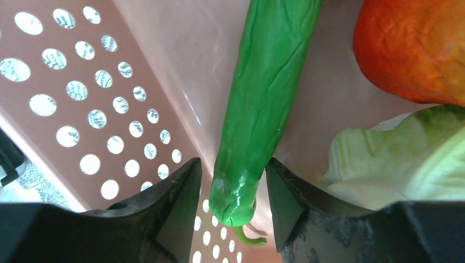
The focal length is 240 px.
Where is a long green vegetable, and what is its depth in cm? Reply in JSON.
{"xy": [281, 19], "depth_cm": 9.3}
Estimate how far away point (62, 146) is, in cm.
9.8
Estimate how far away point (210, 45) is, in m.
0.134
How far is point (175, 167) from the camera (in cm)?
14.8
